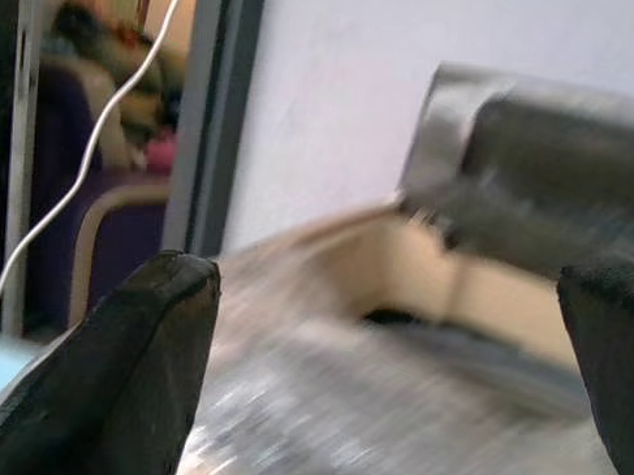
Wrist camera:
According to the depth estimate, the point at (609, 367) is 0.082 meters from the camera.
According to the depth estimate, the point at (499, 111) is 0.464 meters from the camera.
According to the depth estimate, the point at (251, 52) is 0.772 meters from the camera.
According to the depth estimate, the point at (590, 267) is 0.091 meters from the camera.
